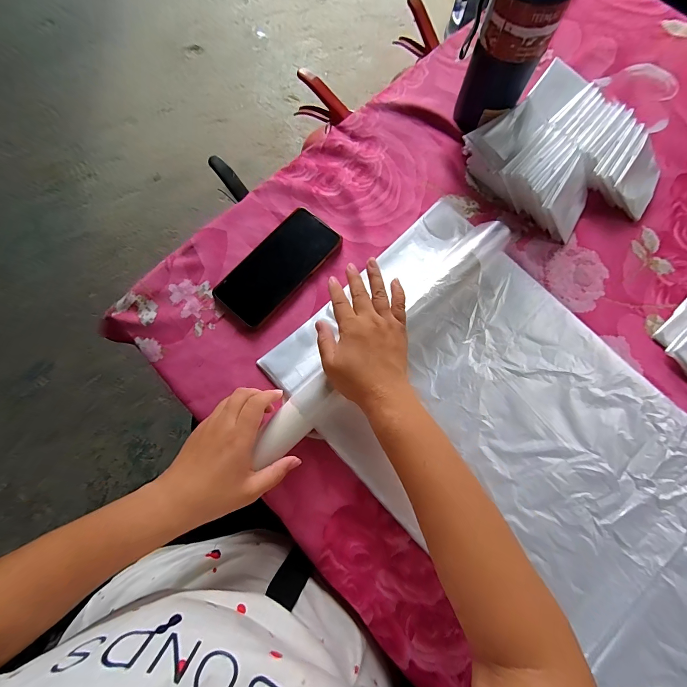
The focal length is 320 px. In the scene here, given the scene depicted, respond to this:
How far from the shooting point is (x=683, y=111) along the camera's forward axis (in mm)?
448

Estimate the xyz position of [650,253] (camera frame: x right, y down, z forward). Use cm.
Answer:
(38.2, -11.2, 40.4)

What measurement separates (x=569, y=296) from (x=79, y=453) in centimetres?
117.7

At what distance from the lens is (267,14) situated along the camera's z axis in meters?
1.265

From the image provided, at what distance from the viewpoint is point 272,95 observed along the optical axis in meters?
1.193

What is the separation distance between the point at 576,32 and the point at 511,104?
227 millimetres

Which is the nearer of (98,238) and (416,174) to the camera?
(416,174)

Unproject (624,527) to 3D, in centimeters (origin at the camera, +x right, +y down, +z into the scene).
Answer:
(28.8, 18.9, 33.3)

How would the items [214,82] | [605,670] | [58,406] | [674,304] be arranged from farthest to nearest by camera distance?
1. [214,82]
2. [58,406]
3. [674,304]
4. [605,670]

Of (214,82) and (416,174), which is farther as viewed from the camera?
(214,82)

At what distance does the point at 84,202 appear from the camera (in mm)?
1024

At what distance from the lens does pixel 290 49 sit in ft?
4.065

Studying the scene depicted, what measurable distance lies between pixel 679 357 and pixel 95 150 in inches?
62.57

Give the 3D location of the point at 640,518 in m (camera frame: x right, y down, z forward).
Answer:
(0.305, 0.180, 0.334)

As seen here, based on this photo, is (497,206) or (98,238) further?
(98,238)

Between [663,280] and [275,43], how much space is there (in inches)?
59.26

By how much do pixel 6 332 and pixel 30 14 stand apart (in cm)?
115.7

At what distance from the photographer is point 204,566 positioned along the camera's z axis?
0.344m

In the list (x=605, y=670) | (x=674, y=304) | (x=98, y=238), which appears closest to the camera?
(x=605, y=670)

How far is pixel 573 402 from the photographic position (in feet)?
1.190

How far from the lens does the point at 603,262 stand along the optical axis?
404mm

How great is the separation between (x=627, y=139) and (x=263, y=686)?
0.634m

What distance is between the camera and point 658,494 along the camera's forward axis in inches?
13.30
